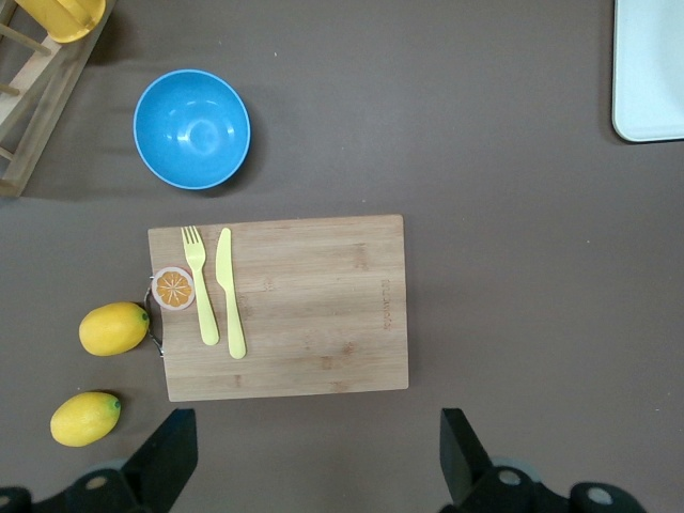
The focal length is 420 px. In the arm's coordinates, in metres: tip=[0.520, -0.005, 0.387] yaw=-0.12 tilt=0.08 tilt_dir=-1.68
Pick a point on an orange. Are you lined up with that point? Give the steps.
Orange: at (172, 283)
Where the gripper would land: (337, 259)
Gap right in the image ~ -0.216 m
Gap up in the image ~ -0.027 m
Image right, in the arm's axes = (cos(yaw), sin(yaw)) = (cos(-0.12), sin(-0.12)) = (0.993, -0.120)
Image up, in the arm's axes = (-sin(yaw), cos(yaw)) = (0.120, 0.993)
Move = gap right * image right + gap up * image up = -0.216 * (0.993, -0.120) + (-0.027) * (0.120, 0.993) = (-0.218, -0.001) m
Target = tip + move = (0.520, -0.005) + (-0.218, -0.001) = (0.302, -0.006) m
Length of the move = sqrt((-0.218)**2 + (-0.001)**2) = 0.218 m
Lined up (within 0.02 m)? 0.218 >= 0.02, so no
